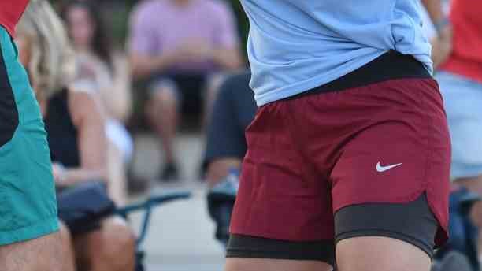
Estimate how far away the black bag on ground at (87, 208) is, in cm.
1112.5
